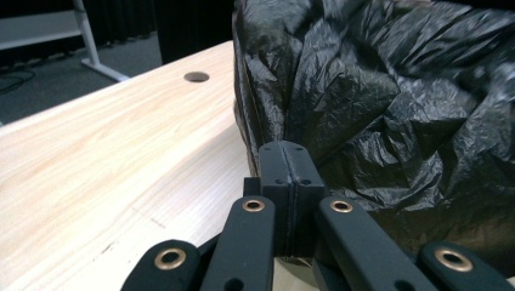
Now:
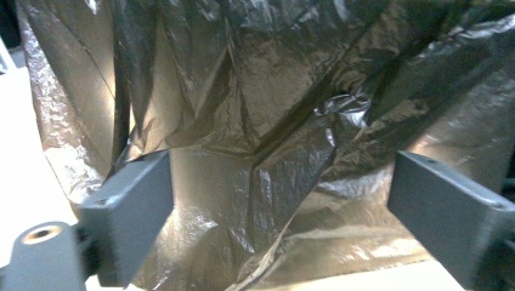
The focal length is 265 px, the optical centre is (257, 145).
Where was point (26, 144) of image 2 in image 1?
[135, 145]
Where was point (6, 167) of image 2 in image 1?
[123, 162]
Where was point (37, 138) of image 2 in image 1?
[143, 140]
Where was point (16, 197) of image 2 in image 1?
[132, 187]
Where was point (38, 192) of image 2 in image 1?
[146, 186]
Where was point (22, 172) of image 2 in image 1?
[134, 168]
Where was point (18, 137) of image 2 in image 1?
[130, 138]
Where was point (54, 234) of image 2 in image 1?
on the gripper
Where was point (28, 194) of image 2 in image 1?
[140, 187]
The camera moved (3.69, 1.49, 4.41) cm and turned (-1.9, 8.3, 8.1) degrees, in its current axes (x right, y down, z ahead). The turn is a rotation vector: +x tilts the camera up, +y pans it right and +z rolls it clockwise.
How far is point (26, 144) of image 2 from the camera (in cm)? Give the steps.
Match in image 1: (135, 145)
Lens distortion: small
With the camera's turn undone = (135, 145) rotated by (1.9, -8.3, -8.1) degrees = (86, 157)
Disparity in x = 86 - 26 = 60 px
Pixels from centre = 86 - 257 = -171 px
Depth = (focal length * move right - pixels from centre * move ahead) / disparity = (265 * 3.69 - (-171) * 4.41) / 60 = (977.85 - (-754.11)) / 60 = 1731.96 / 60 = 28.9 cm
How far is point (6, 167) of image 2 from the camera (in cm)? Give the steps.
Match in image 1: (123, 162)
Lens distortion: small
With the camera's turn undone = (123, 162) rotated by (1.9, -8.3, -8.1) degrees = (75, 178)
Disparity in x = 75 - 6 = 69 px
Pixels from centre = 75 - 257 = -182 px
Depth = (focal length * move right - pixels from centre * move ahead) / disparity = (265 * 3.69 - (-182) * 4.41) / 69 = (977.85 - (-802.62)) / 69 = 1780.47 / 69 = 25.8 cm
